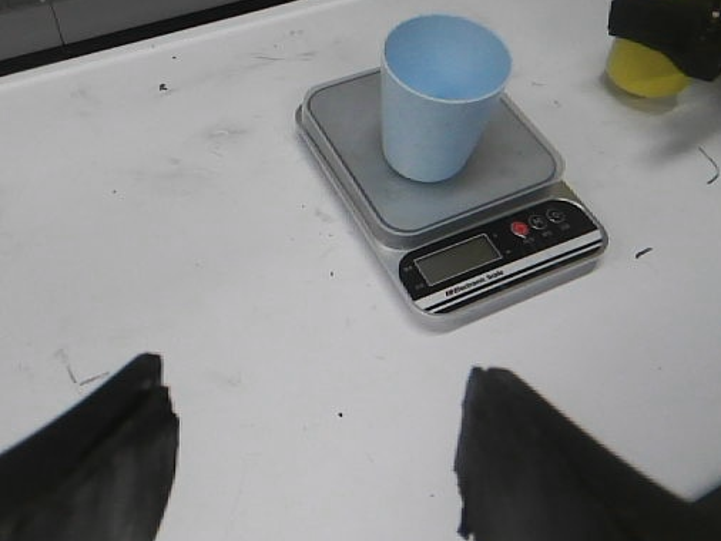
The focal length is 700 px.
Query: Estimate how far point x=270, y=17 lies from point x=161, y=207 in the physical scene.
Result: roughly 0.223 m
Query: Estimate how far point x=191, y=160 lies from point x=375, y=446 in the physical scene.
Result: roughly 0.245 m
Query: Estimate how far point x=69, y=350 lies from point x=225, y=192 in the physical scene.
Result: roughly 0.149 m
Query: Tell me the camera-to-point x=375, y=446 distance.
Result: roughly 0.392 m
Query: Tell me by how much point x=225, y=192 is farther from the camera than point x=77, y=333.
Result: roughly 0.071 m
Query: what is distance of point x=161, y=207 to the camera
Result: roughly 0.473 m
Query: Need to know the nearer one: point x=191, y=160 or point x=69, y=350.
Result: point x=69, y=350
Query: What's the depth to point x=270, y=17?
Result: roughly 0.598 m
